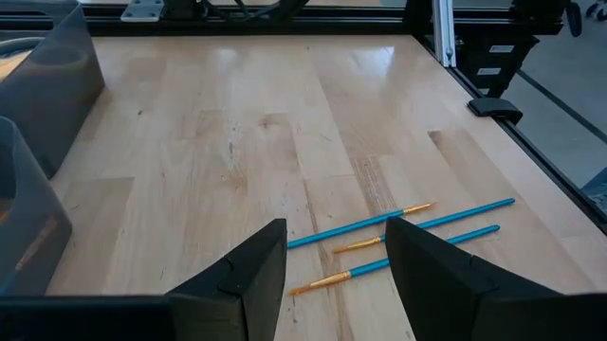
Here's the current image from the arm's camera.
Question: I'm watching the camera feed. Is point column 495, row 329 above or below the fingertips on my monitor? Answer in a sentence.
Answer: Point column 495, row 329 appears below the fingertips in the picture.

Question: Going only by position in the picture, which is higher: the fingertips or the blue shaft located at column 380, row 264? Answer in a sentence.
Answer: The fingertips are higher in the picture.

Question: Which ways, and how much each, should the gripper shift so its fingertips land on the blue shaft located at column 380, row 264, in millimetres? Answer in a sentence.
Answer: It needs 41 millimetres right, 76 millimetres down and 82 millimetres forward.

